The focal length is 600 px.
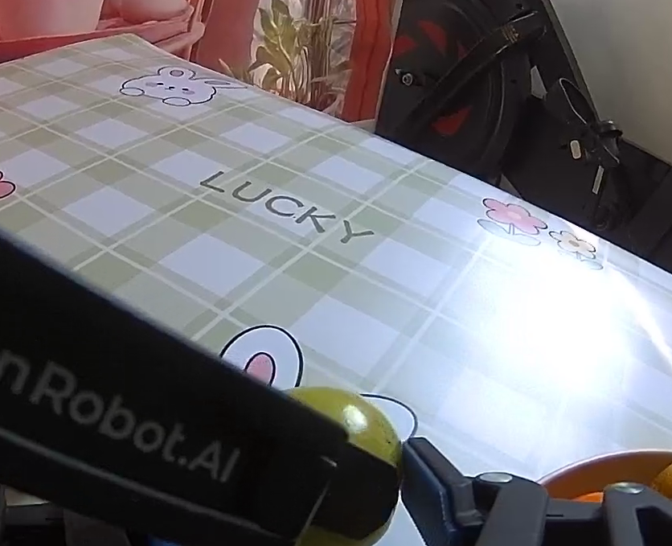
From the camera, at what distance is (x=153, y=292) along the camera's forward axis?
0.226 meters

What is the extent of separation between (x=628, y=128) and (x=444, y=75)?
410mm

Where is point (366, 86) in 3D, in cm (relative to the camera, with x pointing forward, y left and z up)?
(110.3, -5.9, 35.4)

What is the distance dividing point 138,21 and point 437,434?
585mm

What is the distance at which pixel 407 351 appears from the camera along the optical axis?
8.95 inches

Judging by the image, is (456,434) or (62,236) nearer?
(456,434)

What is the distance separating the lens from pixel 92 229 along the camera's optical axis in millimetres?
253

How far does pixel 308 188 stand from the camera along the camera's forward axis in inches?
12.45

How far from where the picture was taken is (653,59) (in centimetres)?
104.6

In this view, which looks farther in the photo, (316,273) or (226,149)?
(226,149)

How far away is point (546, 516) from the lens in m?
0.083

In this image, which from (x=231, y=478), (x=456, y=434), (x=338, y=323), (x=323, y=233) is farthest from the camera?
(x=323, y=233)

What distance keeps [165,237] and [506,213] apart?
0.195 metres

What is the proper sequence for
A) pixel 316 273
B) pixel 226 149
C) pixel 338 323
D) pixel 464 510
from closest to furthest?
pixel 464 510
pixel 338 323
pixel 316 273
pixel 226 149

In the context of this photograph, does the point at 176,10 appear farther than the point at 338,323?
Yes

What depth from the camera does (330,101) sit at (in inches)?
40.92

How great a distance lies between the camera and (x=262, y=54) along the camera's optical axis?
83.4 cm

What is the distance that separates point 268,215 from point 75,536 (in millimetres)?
224

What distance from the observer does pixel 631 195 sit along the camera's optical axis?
34.67 inches

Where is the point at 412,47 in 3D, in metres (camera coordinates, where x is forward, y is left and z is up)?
(1.161, -0.160, 0.459)

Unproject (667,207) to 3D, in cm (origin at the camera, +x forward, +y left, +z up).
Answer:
(81.6, -50.7, 10.5)

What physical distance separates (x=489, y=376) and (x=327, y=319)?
0.067 m

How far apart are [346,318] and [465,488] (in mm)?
141
